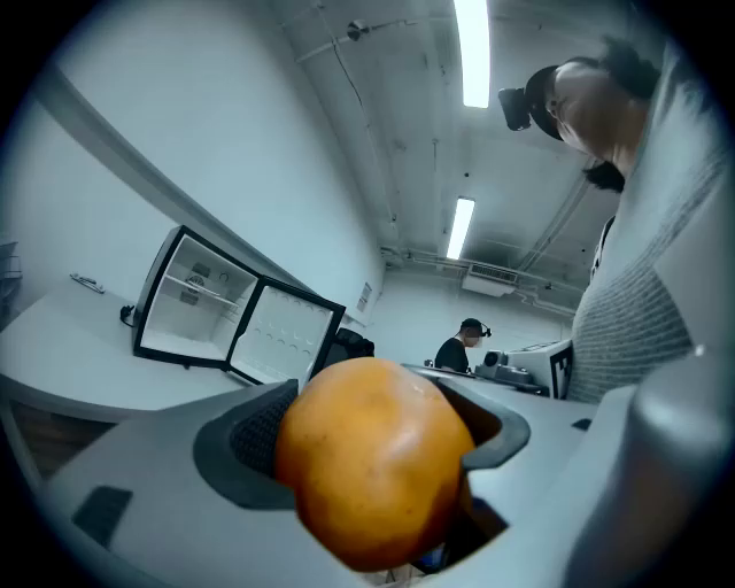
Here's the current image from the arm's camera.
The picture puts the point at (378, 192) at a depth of 2.44 metres.
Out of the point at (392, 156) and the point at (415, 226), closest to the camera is the point at (392, 156).
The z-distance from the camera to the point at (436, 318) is 3.73 metres.
